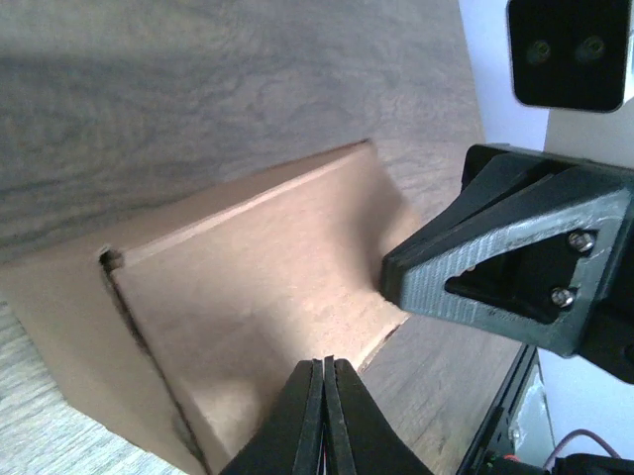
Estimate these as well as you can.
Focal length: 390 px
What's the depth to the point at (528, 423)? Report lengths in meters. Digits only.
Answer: 0.589
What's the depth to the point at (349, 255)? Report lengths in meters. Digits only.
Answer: 0.128
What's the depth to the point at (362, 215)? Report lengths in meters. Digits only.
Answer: 0.138
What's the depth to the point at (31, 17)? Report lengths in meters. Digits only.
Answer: 0.156
